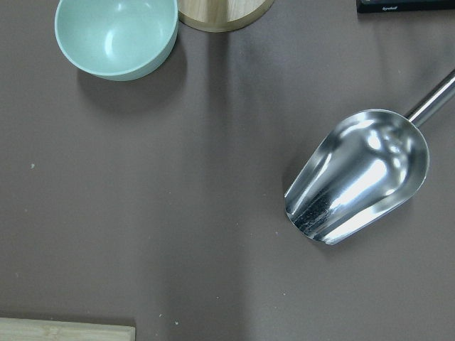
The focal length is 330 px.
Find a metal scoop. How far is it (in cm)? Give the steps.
Location: (368, 166)
Endpoints: (353, 115), (406, 199)
Span in pixels = sqrt((406 - 353)^2 + (199 - 115)^2) = 99 px
Real span: about 9.6 cm
Depth = focal length * real span / span in pixels = 330 * 9.6 / 99 = 32.0 cm
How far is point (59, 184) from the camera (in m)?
0.38
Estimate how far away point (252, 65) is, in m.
0.39
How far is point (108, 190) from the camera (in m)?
0.38
